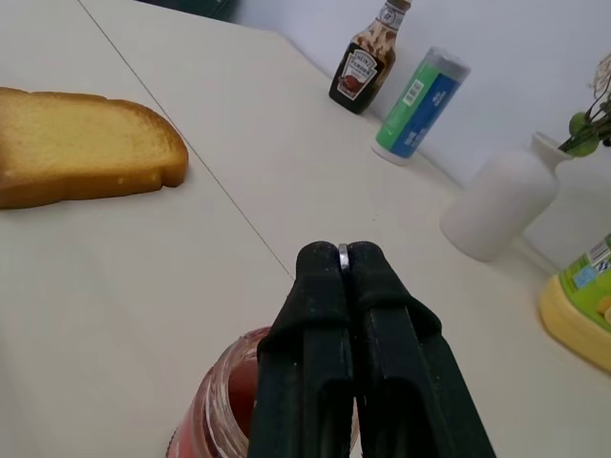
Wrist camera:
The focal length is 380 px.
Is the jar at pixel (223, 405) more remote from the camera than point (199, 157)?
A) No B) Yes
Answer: A) No
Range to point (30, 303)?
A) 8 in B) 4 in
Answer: A) 8 in
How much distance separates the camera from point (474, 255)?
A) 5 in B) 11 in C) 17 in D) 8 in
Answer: C) 17 in
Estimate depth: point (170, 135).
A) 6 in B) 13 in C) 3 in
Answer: B) 13 in
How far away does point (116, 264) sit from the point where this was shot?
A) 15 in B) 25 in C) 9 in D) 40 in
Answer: C) 9 in
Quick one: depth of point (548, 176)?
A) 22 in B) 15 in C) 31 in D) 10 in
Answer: B) 15 in
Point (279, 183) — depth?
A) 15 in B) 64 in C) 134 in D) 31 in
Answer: A) 15 in
